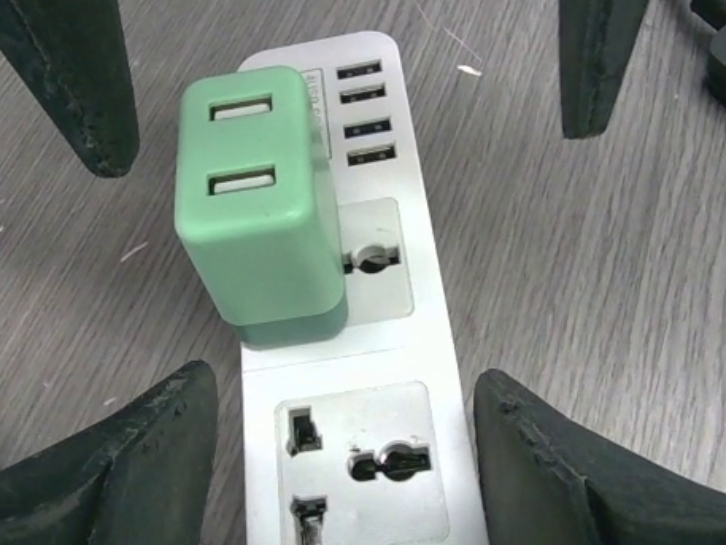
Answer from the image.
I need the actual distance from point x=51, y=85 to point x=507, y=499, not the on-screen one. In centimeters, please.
The distance is about 10.1 centimeters.
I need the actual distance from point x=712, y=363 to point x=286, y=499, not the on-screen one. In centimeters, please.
The distance is about 11.1 centimeters.
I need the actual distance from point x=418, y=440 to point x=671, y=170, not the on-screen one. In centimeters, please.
The distance is about 11.8 centimeters.
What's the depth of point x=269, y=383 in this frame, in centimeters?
Somewhere near 15.2 centimeters.
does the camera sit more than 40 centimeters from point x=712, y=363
No
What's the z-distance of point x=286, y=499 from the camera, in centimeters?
It's 13.9 centimeters away.
